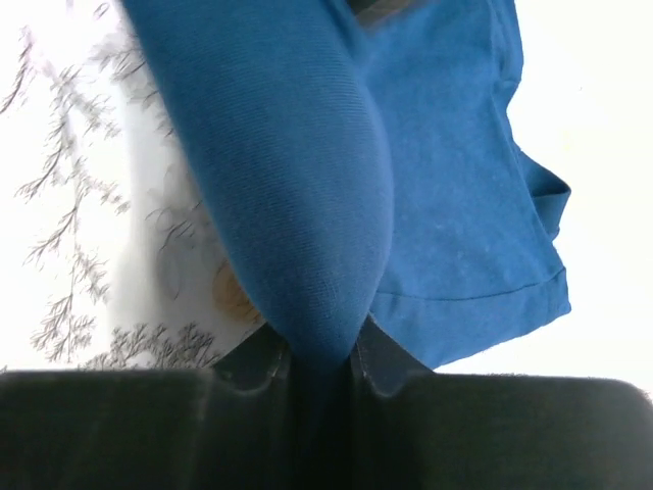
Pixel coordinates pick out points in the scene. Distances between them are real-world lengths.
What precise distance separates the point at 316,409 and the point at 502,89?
214mm

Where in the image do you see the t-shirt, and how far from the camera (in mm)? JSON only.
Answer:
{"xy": [296, 175], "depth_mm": 84}

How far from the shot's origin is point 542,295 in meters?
0.232

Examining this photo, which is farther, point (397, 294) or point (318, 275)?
point (397, 294)

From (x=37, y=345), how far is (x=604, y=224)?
0.364 metres

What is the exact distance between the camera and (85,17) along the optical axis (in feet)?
0.457

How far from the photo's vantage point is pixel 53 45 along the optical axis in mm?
135

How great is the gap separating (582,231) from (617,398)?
31.0cm

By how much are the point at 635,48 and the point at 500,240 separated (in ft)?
0.896

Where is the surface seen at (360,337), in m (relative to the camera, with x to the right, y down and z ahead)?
(0.008, 0.022, 0.098)

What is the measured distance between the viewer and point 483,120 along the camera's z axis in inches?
8.59

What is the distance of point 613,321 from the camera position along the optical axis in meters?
0.313

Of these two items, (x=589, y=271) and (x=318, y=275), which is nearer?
(x=318, y=275)

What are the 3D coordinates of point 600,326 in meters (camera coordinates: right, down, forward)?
(0.209, 0.059, 0.303)

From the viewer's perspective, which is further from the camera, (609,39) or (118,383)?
(609,39)

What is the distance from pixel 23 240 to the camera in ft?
0.423

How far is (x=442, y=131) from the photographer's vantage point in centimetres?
20.9

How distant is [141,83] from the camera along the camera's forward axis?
148 mm
